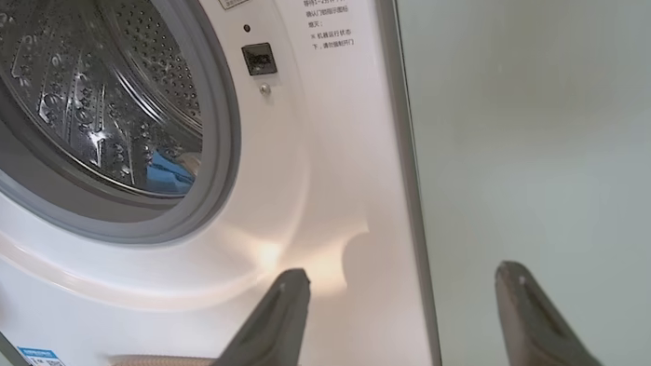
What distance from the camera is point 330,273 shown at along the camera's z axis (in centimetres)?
43.0

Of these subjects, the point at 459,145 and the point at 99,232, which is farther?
the point at 99,232

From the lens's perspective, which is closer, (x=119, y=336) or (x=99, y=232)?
(x=99, y=232)

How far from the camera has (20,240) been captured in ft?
1.87

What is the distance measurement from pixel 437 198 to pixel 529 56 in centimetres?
12.7

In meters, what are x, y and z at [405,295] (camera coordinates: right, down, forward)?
(0.075, 0.107, 0.420)

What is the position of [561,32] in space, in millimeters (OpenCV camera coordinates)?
(145, -94, 270)

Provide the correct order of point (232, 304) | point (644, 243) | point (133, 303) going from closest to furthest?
1. point (644, 243)
2. point (232, 304)
3. point (133, 303)

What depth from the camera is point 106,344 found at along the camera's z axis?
24.15 inches

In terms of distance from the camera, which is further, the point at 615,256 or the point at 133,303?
the point at 133,303

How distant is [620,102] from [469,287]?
0.650ft

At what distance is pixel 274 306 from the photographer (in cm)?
9.2

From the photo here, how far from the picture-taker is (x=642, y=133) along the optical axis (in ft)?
0.93

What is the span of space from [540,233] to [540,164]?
0.208 feet

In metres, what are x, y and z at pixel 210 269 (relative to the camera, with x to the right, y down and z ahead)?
(-0.120, 0.092, 0.503)

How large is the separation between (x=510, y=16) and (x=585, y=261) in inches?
8.15

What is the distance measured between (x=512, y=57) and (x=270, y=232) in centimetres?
26.9

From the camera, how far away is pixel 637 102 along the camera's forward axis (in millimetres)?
275

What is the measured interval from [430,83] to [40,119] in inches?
17.75

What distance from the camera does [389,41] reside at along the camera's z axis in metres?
0.31

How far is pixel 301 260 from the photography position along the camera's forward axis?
0.43m

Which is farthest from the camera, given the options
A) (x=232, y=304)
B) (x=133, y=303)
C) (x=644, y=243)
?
(x=133, y=303)

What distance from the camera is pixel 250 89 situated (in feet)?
1.24
